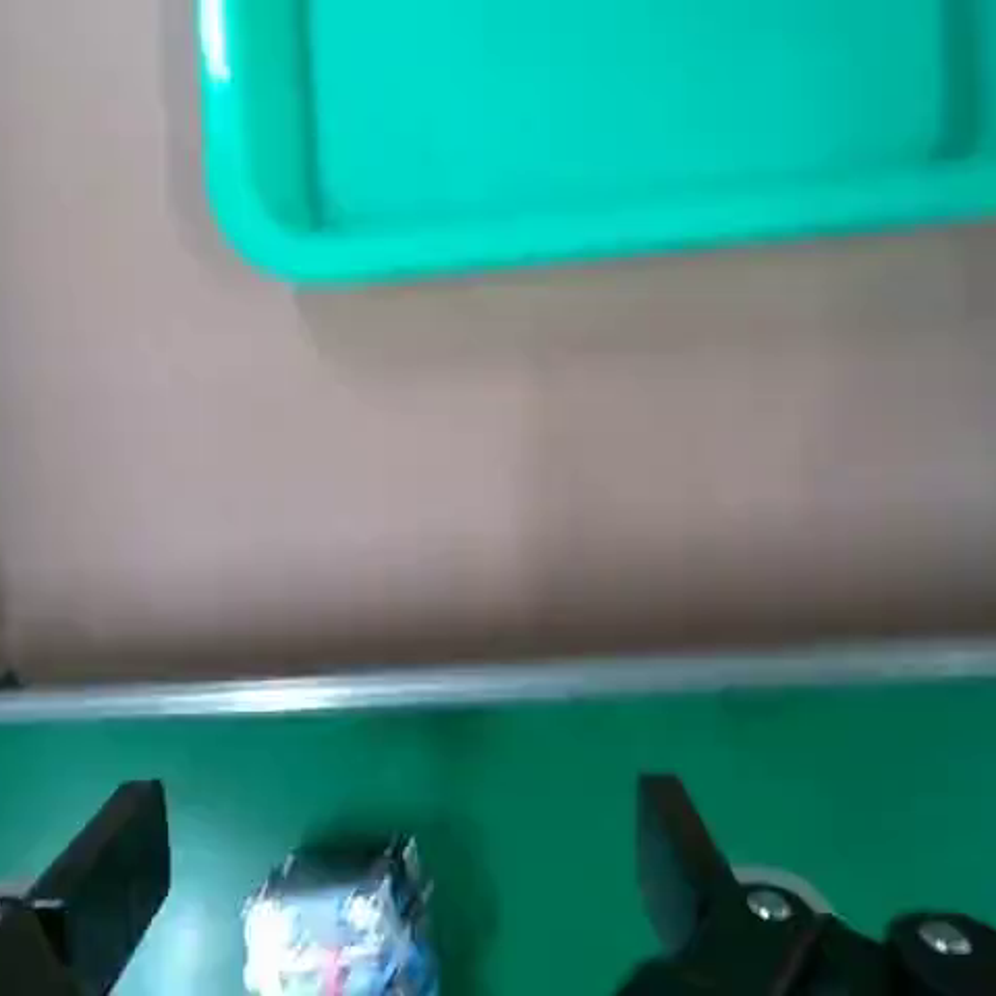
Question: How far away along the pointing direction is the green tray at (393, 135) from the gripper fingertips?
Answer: 13.6 cm

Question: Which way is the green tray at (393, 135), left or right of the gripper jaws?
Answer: Left

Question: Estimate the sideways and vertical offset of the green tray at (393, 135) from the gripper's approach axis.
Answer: Left: 1.2 cm, up: 16.4 cm

